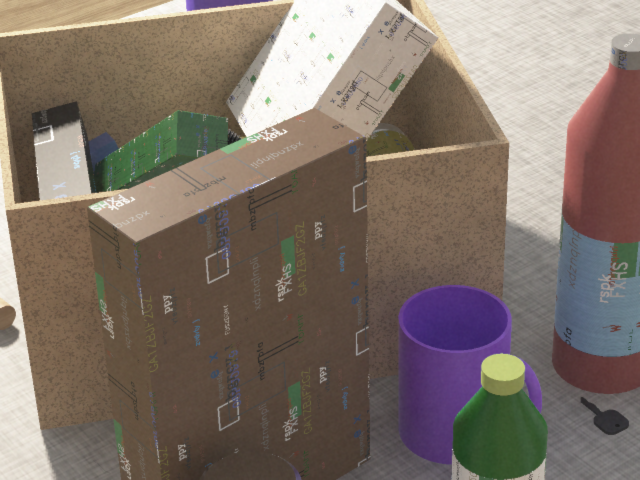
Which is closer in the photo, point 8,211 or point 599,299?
point 8,211

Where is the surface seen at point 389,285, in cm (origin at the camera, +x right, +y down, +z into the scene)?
(5.8, 3.8, 137.9)

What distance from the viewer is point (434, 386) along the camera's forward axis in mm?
1297

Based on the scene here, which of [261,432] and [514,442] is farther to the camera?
[261,432]

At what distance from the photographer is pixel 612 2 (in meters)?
2.016

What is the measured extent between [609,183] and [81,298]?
0.427 meters

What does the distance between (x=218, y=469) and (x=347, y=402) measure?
152 millimetres

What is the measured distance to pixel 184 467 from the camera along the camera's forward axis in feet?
3.927

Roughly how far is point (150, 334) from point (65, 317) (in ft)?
0.760

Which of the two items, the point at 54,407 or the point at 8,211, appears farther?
the point at 54,407

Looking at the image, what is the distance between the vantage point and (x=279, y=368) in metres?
1.220

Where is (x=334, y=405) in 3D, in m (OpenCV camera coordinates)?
(0.011, 0.128, 1.282)

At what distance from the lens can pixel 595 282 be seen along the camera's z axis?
4.415ft

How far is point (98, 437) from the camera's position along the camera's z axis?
4.517 feet

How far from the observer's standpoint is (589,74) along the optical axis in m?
1.868

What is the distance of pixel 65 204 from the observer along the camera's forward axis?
50.03 inches

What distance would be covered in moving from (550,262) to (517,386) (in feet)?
1.442

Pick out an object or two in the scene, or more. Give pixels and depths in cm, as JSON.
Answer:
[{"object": "key", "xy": [607, 419], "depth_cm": 137.4}]
